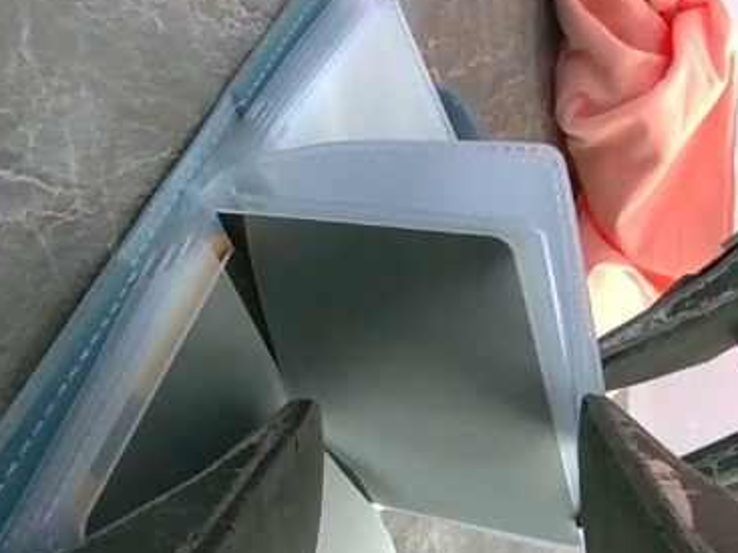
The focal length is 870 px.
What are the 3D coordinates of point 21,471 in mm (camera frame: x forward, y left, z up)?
(113, 43, -25)

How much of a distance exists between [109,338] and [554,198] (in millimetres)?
68

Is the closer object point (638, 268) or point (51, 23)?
point (51, 23)

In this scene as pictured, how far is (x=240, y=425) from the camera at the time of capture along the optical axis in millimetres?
150

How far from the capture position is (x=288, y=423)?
0.432ft

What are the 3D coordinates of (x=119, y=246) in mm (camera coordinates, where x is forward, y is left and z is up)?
(135, 37, 4)

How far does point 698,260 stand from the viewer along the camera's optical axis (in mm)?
379

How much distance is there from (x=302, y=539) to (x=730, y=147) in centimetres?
30.9

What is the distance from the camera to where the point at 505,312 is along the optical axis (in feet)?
0.462

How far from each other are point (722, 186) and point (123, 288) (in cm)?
30.8

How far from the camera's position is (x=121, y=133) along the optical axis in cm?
13.6

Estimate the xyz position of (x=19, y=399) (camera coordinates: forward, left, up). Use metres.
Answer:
(0.116, 0.045, -0.016)

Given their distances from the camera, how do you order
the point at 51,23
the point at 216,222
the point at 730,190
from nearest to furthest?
the point at 51,23
the point at 216,222
the point at 730,190

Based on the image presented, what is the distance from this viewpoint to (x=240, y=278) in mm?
150

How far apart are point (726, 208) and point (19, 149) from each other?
12.72 inches

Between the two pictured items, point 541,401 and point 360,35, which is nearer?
point 541,401

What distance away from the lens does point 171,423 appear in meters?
0.131

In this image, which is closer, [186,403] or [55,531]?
[55,531]

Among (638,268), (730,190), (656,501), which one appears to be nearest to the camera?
(656,501)

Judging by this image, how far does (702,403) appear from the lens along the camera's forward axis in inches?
24.41

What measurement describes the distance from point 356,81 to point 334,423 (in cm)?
6.8

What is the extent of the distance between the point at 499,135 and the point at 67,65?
21.5 cm

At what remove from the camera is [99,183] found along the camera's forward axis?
0.431ft
